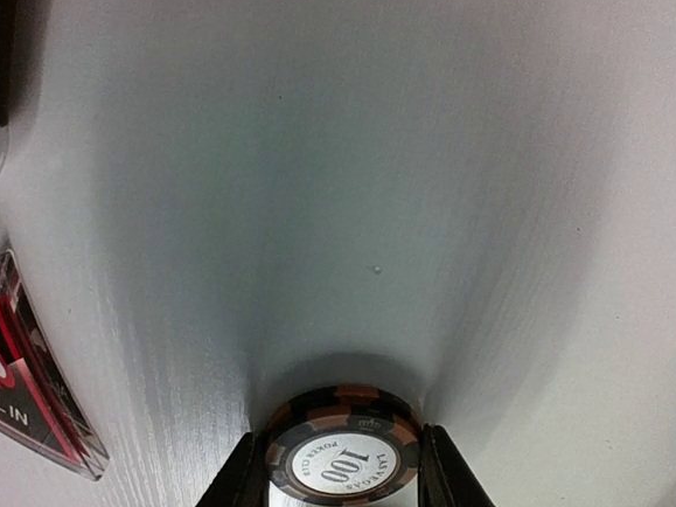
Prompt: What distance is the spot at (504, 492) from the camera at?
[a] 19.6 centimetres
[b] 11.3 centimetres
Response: [b] 11.3 centimetres

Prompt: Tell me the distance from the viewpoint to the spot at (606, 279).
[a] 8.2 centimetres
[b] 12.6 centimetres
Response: [a] 8.2 centimetres

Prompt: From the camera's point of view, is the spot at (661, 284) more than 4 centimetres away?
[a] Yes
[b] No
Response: [a] Yes

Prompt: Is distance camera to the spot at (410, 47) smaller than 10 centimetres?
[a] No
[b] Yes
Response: [b] Yes

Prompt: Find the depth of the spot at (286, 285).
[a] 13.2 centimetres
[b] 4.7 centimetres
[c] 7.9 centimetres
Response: [c] 7.9 centimetres

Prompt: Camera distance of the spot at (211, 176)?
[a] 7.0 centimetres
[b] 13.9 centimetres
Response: [a] 7.0 centimetres

